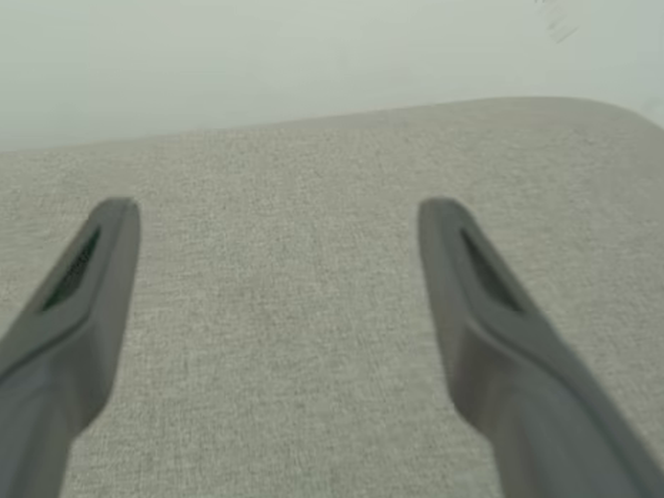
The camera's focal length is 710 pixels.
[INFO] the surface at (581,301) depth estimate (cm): 33.8
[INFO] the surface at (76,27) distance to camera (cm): 59.8
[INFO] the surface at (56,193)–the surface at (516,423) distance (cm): 38.9
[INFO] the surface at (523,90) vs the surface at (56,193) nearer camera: surface at (56,193)
